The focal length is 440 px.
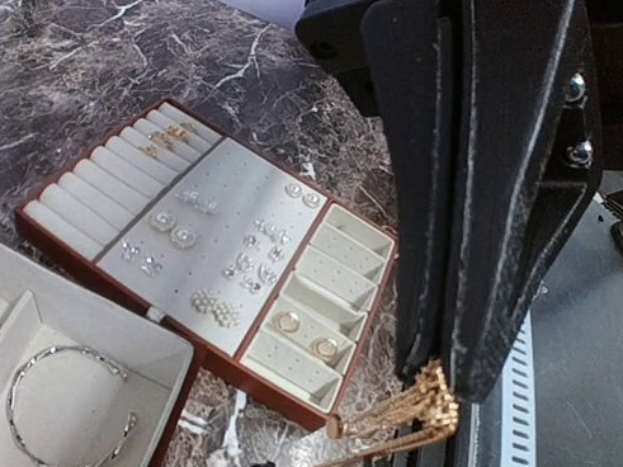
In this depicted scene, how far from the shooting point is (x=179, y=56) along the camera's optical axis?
39.9 cm

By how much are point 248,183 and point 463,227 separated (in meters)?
0.237

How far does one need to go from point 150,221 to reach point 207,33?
11.98 inches

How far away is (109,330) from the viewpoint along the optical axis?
176mm

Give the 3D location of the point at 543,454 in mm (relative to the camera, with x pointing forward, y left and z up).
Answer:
(271, -179, -168)

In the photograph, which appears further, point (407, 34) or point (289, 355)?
point (289, 355)

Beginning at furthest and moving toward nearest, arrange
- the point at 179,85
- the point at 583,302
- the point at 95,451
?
the point at 583,302, the point at 179,85, the point at 95,451

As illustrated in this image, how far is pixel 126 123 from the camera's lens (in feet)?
0.932

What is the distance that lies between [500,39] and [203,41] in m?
0.435

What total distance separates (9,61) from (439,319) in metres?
0.409

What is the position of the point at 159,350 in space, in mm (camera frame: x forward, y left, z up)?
(175, 66, -50)

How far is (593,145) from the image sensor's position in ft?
0.284

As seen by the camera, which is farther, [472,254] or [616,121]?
[616,121]

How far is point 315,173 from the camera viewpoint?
14.37 inches

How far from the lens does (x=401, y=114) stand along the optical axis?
0.259ft

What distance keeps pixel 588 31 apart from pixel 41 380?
0.242 m

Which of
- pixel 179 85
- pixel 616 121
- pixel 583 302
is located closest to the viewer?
pixel 616 121

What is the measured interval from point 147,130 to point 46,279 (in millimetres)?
157

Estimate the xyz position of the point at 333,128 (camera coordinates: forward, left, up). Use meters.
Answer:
(0.419, -0.021, 0.102)

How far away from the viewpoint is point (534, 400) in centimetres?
30.3

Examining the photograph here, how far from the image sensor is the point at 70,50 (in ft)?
1.129

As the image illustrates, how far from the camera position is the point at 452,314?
68 mm

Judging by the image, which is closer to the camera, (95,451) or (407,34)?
(407,34)
